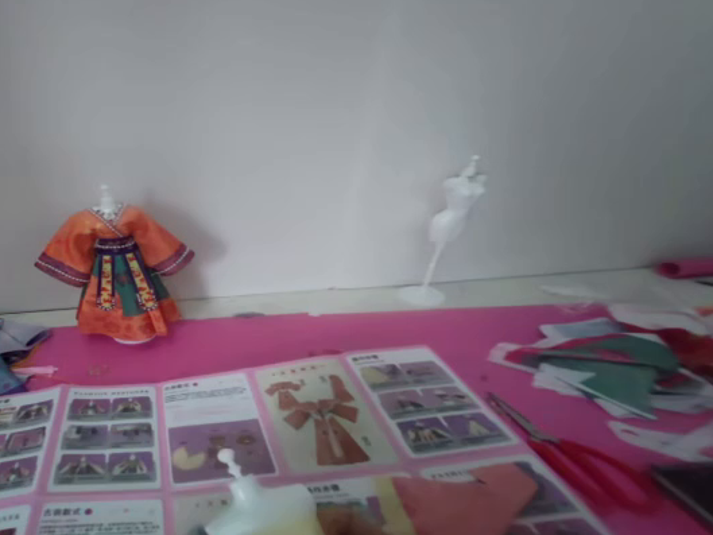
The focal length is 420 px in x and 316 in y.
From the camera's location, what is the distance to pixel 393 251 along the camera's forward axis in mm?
682

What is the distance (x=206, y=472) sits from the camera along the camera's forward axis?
341 millimetres

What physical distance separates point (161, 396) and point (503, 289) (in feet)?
1.864

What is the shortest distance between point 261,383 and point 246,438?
3.13 inches

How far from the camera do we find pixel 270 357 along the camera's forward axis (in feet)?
1.684

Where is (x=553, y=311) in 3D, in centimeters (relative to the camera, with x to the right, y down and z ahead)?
(24.3, 8.1, 71.6)

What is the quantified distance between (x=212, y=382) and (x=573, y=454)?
1.065 feet

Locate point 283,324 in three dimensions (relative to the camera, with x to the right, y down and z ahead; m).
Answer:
(-0.097, 0.106, 0.596)

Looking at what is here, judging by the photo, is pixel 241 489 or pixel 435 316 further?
pixel 435 316

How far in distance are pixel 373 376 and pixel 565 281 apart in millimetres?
478

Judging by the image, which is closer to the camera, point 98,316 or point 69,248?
point 69,248

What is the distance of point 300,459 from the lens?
37.5 centimetres

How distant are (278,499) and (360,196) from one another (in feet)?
1.637

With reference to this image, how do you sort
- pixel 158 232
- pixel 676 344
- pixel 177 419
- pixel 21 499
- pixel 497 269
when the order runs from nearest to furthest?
1. pixel 21 499
2. pixel 177 419
3. pixel 158 232
4. pixel 676 344
5. pixel 497 269

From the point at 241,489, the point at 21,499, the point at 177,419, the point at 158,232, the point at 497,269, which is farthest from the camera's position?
the point at 497,269

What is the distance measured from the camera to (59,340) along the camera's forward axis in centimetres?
45.4

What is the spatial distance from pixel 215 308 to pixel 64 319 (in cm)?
22.4

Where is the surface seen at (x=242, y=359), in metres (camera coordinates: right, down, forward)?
(-0.132, 0.150, 0.503)

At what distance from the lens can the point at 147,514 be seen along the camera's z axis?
28.9 cm

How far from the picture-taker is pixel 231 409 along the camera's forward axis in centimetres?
41.0

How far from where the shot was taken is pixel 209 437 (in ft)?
1.231

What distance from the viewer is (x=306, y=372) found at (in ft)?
1.530

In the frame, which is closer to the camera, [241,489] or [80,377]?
[241,489]
